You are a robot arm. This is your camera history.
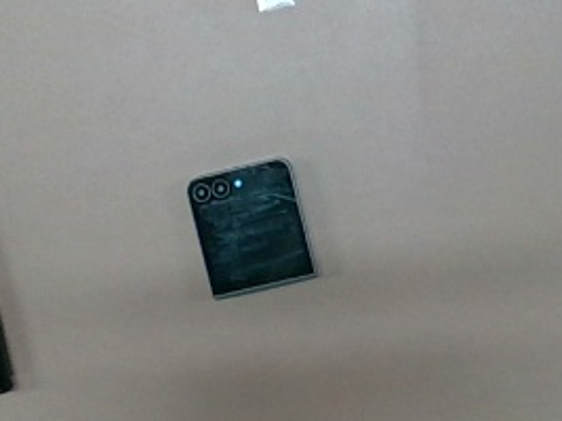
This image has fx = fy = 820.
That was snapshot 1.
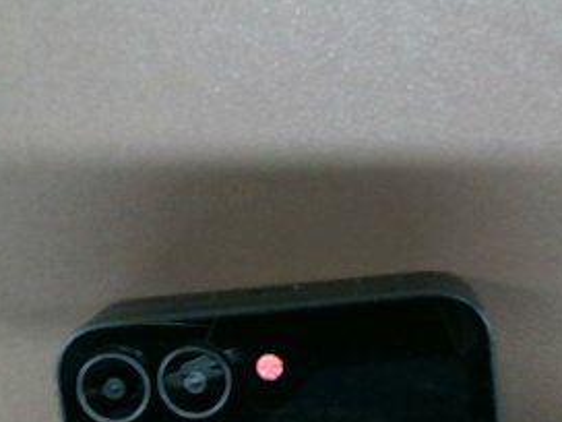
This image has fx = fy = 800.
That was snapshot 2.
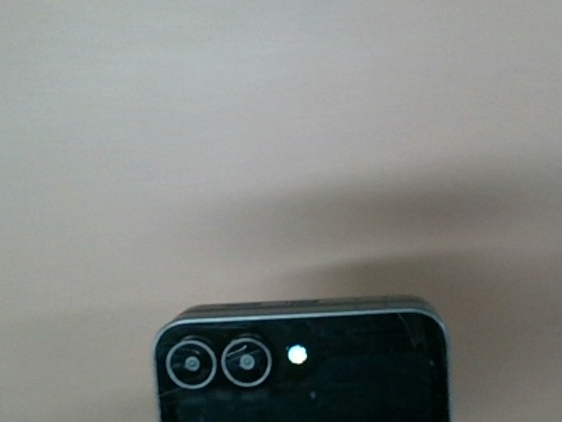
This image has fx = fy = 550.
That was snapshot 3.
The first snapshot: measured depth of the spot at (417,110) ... 54 cm
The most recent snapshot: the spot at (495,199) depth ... 26 cm
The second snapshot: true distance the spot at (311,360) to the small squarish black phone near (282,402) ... 1 cm
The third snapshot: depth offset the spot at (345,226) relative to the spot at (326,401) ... 13 cm
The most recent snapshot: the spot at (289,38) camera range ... 26 cm
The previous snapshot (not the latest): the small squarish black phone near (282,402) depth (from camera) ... 14 cm
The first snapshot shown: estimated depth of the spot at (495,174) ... 55 cm
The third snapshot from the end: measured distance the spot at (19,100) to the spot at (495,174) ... 33 cm
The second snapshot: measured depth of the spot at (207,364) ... 14 cm
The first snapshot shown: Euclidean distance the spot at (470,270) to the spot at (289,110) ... 16 cm
